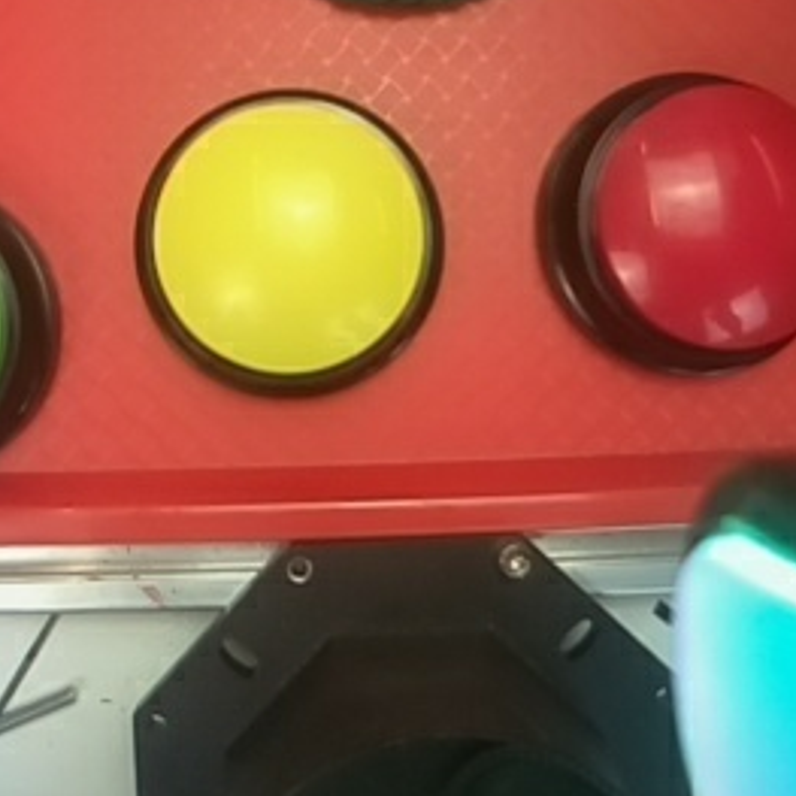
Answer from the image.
If you edit the photo so the red button at pixel (718, 213) and the yellow button at pixel (286, 237) trade places, would the yellow button at pixel (286, 237) then be on the right or left of the red button at pixel (718, 213)?
(A) left
(B) right
Answer:
B
In this photo, which way should my eyes move to go from the red button at pixel (718, 213) to the yellow button at pixel (286, 237), left or right?
(A) left
(B) right
Answer:
A
